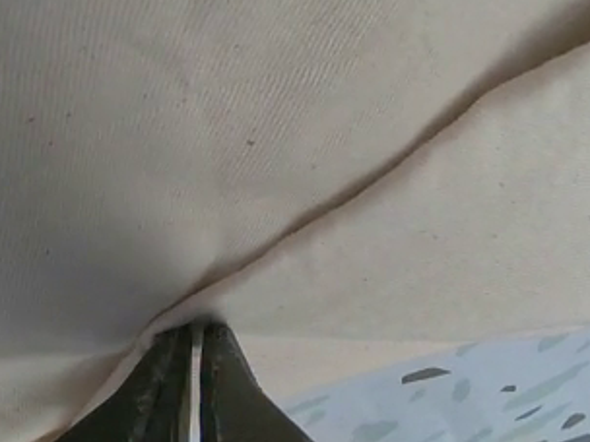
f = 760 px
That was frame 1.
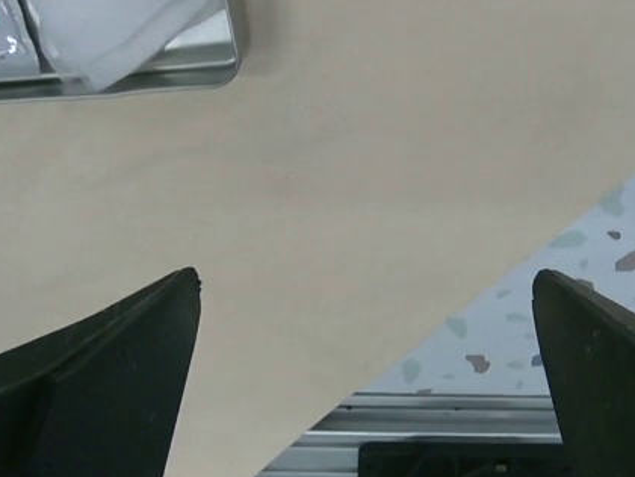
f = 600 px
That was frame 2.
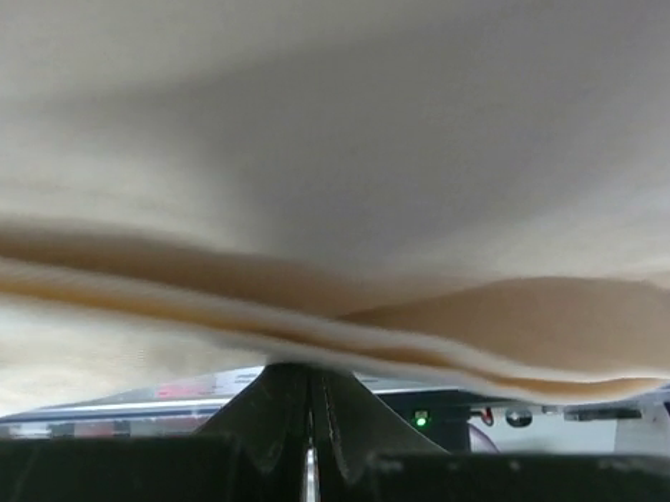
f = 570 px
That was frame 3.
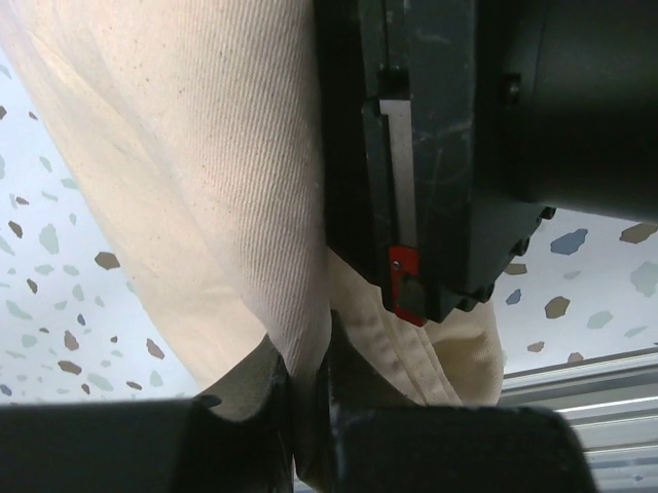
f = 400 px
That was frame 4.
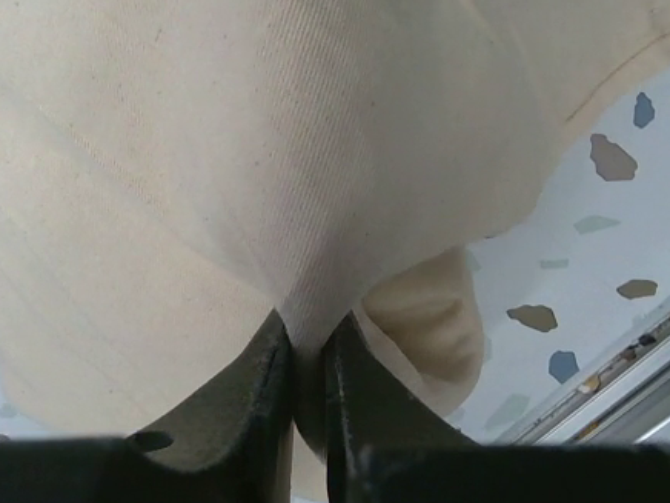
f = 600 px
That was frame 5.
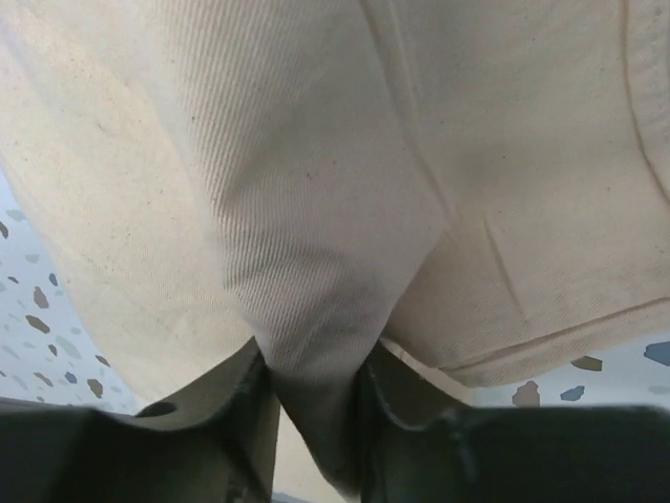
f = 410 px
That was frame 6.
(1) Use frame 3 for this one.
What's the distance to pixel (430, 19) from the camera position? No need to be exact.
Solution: 0.05 meters
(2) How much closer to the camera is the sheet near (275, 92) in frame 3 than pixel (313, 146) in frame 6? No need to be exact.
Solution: 0.03 meters
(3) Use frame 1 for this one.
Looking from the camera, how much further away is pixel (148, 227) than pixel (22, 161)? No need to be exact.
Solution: 0.02 meters
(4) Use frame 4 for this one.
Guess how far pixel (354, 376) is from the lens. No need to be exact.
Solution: 0.09 meters
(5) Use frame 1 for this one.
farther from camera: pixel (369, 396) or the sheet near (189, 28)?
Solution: pixel (369, 396)
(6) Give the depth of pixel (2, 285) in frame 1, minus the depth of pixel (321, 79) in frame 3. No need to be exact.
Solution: 0.06 meters
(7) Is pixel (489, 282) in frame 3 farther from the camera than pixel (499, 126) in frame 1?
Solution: no
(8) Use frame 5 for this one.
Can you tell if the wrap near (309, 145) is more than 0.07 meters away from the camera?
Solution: yes
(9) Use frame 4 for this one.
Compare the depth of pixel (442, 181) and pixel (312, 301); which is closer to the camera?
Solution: pixel (442, 181)
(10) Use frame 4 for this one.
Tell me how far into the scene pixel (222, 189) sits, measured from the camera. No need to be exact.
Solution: 0.08 meters
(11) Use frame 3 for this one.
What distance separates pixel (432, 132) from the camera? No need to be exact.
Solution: 0.06 meters
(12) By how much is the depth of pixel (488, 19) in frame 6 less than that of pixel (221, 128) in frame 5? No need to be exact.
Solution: 0.02 meters
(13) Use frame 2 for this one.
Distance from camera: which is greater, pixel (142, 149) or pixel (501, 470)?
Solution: pixel (501, 470)
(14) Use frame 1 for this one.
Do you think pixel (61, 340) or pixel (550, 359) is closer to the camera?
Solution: pixel (61, 340)
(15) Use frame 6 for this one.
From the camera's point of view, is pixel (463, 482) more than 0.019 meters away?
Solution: yes
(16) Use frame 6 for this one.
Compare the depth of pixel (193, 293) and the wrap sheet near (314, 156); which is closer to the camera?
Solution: the wrap sheet near (314, 156)
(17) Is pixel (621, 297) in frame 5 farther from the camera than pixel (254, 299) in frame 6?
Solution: yes
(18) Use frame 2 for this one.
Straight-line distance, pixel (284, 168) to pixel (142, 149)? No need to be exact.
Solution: 0.07 meters
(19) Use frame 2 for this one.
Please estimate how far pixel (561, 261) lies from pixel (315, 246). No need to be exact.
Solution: 0.14 meters
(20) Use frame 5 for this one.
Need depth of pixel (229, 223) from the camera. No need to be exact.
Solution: 0.13 meters
